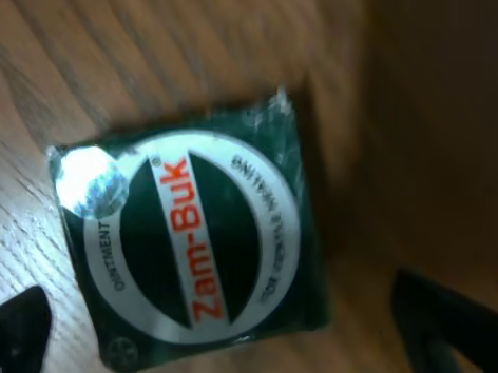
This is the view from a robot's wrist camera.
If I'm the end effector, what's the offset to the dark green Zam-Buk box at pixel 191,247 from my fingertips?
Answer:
0.2 in to the left, then 0.8 in up, then 0.0 in back
